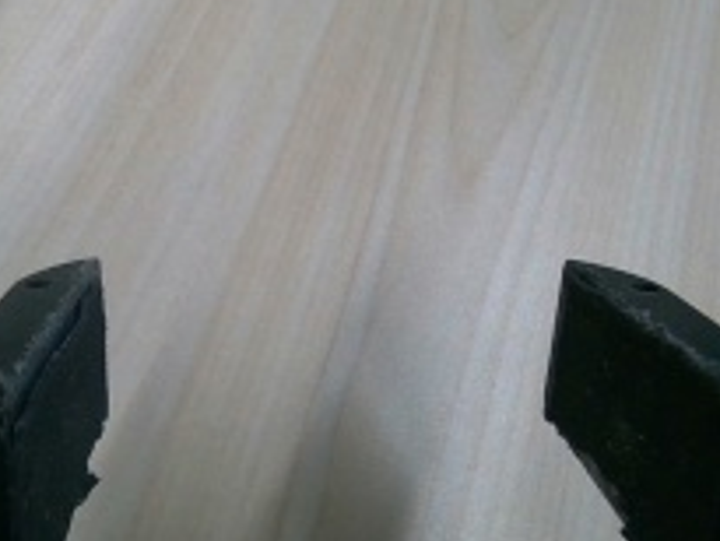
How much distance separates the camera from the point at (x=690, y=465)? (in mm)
Approximately 75 millimeters.
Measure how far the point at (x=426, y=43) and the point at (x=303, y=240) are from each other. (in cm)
About 5.6 centimeters apart.
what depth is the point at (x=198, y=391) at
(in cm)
12.7 centimeters from the camera.
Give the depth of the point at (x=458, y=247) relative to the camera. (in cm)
Close to 15.2 centimeters.
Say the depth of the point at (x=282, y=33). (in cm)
Its depth is about 15.9 centimeters.
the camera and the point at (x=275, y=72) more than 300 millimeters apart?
Nope.
